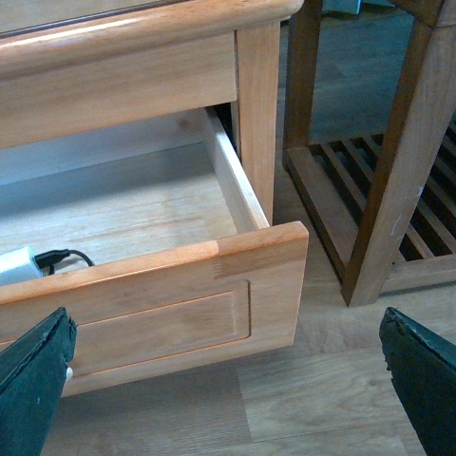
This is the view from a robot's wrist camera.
Hit the charger at pixel column 10, row 267 from its right side, as seen in the image: would it move toward the picture's middle? Answer in JSON.
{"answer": "no"}
If the wrist camera were remounted upside down, on which side of the charger at pixel column 10, row 267 would the gripper show up in its photos, left or right? Answer in JSON.
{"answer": "left"}
